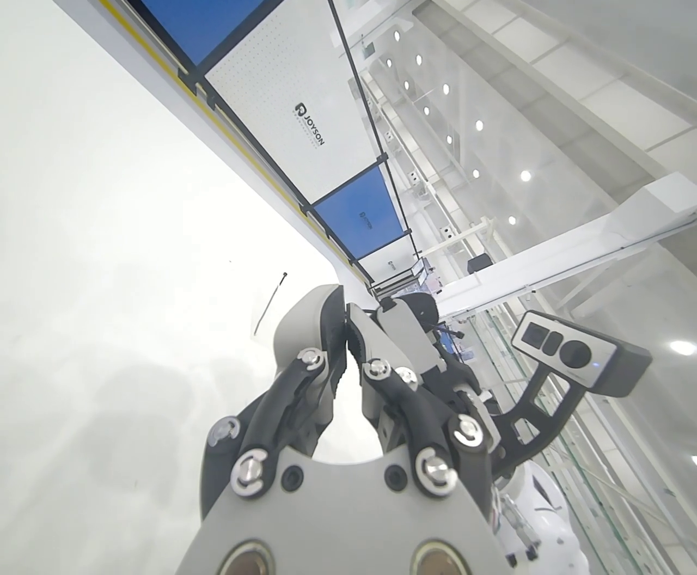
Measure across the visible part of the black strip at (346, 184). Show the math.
True span ~ 71.9 cm
Edge pixels: (314, 207), (387, 155)
Span in pixels = sqrt((387 - 314)**2 + (207 - 155)**2) = 90 px
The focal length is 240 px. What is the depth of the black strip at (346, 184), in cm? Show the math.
Depth = focal length * true span / span in pixels = 240 * 71.9 / 90 = 191.7 cm
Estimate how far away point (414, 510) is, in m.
0.054
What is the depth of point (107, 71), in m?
0.251
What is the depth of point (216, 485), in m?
0.064
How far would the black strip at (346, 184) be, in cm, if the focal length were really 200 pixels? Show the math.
Depth = focal length * true span / span in pixels = 200 * 71.9 / 90 = 159.8 cm
